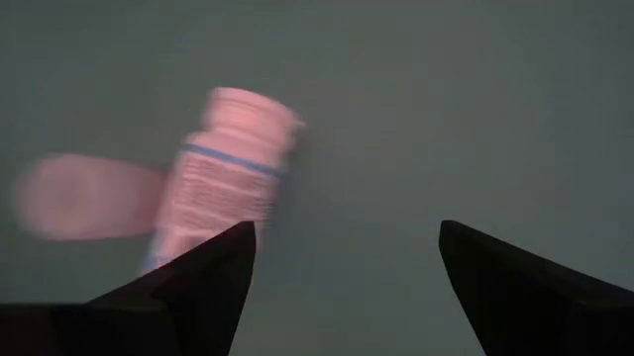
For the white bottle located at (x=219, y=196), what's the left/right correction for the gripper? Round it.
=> left 0.05 m
